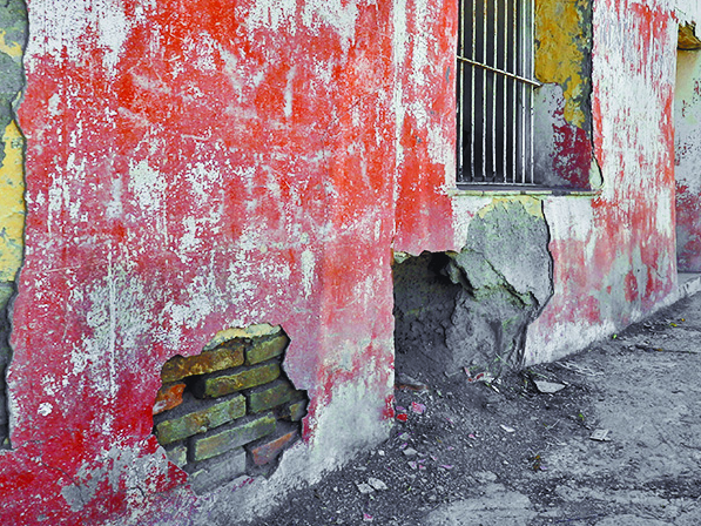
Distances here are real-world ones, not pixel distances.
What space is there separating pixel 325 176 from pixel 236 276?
1.57 feet

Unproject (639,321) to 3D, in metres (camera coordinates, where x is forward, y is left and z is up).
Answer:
(5.18, -2.14, -0.43)

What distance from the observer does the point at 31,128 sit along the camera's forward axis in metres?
1.78

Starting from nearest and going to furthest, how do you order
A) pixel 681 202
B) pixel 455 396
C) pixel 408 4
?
pixel 408 4
pixel 455 396
pixel 681 202

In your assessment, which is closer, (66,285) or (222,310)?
(66,285)

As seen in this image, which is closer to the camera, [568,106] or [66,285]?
[66,285]

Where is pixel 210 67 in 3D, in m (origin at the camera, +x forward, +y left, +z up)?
(2.11, 0.39, 0.56)

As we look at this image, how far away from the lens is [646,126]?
16.6 feet

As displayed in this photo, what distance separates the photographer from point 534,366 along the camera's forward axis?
3887 millimetres

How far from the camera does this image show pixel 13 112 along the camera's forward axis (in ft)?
5.77

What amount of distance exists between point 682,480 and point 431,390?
1141mm

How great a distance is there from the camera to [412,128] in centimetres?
293

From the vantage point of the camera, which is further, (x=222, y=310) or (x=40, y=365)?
(x=222, y=310)

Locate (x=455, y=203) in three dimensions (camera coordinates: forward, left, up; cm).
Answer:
(321, -47, 27)

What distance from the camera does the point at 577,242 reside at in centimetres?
418

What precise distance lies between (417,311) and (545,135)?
159 centimetres

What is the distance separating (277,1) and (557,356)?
8.77ft

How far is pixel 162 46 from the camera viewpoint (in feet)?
6.55

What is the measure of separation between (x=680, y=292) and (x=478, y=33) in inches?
140

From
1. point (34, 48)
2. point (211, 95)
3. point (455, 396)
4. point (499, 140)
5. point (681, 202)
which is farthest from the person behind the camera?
point (681, 202)

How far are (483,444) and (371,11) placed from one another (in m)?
1.79

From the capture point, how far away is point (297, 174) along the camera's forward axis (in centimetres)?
239

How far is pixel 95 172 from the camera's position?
1.90 meters
